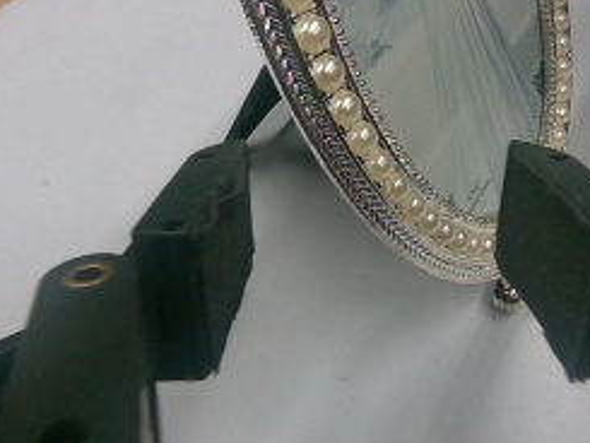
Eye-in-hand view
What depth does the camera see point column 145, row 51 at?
About 286 millimeters.
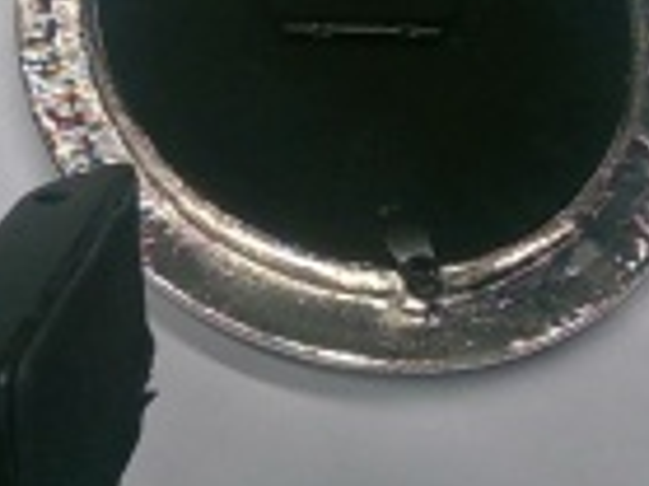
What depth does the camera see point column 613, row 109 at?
About 174 millimeters.
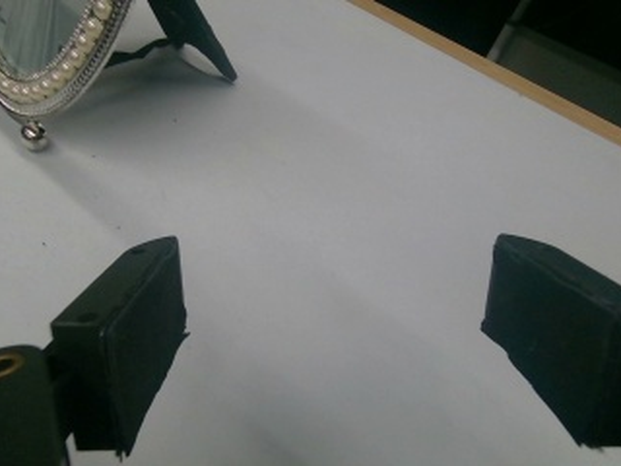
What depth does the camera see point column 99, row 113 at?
About 219 millimeters.
